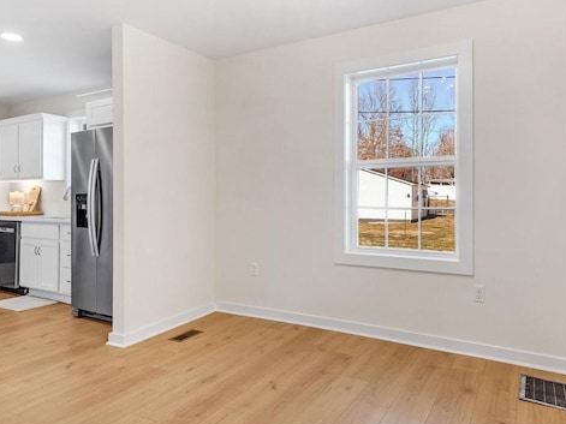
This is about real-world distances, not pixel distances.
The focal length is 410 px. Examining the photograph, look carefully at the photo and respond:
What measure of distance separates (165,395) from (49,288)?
3006 mm

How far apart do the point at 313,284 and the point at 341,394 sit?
1375mm

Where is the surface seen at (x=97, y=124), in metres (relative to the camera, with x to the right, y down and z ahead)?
(-1.84, -0.87, 4.12)

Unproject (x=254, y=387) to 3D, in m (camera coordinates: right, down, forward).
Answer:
(-0.18, 1.08, 2.55)

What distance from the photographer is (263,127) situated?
3.99 m

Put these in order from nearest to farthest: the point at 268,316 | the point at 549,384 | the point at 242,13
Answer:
the point at 549,384 < the point at 242,13 < the point at 268,316

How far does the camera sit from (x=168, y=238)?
375 cm

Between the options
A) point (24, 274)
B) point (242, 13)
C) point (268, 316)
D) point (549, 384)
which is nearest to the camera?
point (549, 384)

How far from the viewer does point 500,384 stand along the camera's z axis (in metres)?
2.56

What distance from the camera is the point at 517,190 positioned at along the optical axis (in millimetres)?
2894

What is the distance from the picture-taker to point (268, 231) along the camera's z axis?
399 cm

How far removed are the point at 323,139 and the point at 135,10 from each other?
1789 millimetres

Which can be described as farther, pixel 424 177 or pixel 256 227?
pixel 256 227

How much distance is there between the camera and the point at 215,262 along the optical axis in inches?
169

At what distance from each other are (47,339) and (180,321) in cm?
108

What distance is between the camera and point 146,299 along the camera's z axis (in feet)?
11.5

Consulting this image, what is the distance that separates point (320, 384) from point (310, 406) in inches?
11.0

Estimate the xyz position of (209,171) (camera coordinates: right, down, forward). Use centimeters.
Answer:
(-75, -42, 423)

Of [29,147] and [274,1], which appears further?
[29,147]

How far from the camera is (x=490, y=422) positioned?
84.0 inches

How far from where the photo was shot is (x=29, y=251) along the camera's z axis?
493 centimetres

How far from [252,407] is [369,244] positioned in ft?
5.91

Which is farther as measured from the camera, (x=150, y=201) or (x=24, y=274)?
(x=24, y=274)
